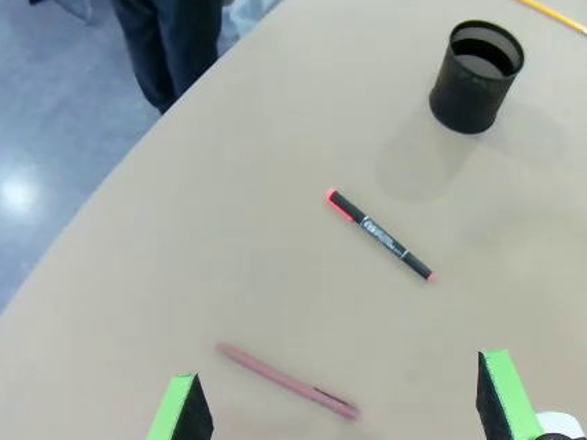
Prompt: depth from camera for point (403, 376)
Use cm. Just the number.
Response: 43.5

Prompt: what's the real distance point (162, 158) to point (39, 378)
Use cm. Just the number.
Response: 27.0

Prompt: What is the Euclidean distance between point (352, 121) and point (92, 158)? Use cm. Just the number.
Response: 133.4

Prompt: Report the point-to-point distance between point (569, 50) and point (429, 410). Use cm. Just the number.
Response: 51.7

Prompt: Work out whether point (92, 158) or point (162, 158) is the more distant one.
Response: point (92, 158)

